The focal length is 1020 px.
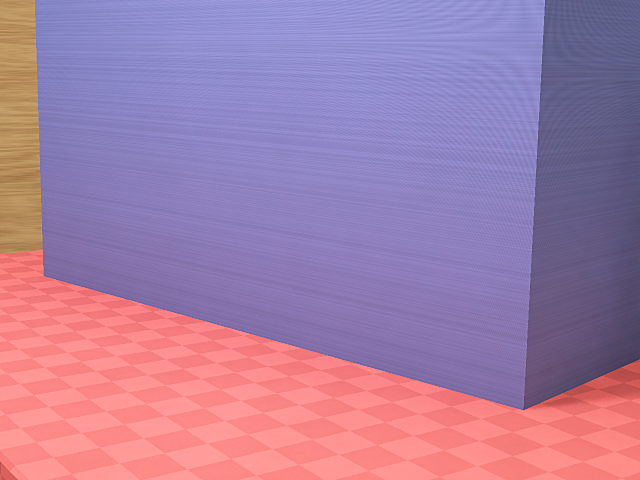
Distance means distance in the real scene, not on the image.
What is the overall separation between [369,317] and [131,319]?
6.61 inches

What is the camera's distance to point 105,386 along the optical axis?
49.5 cm

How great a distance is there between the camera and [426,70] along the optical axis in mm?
485

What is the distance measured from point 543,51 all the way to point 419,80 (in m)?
0.067

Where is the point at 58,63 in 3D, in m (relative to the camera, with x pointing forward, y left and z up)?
(0.694, 0.177, 0.119)

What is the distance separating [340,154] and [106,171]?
0.678 feet

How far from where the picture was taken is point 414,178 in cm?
49.7

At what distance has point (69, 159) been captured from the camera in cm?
69.8

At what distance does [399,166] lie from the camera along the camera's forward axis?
50.3 centimetres

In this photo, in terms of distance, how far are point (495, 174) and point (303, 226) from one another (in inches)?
4.98

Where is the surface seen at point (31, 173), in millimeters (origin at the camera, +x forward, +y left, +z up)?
(3093, 871, 201)

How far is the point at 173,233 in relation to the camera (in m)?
0.630

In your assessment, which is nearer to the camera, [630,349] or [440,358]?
[440,358]

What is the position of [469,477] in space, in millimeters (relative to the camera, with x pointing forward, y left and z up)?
(393, -57, -91)

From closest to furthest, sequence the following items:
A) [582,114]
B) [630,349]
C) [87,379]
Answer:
[582,114] < [87,379] < [630,349]

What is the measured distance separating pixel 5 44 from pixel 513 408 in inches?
110.22

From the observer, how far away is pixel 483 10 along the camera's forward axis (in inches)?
18.09

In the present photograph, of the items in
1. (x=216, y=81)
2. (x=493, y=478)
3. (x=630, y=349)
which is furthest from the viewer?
(x=216, y=81)

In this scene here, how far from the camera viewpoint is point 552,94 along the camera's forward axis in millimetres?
452

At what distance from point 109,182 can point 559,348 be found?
323 millimetres

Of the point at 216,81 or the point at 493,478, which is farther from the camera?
the point at 216,81

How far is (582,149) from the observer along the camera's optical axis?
0.478 meters
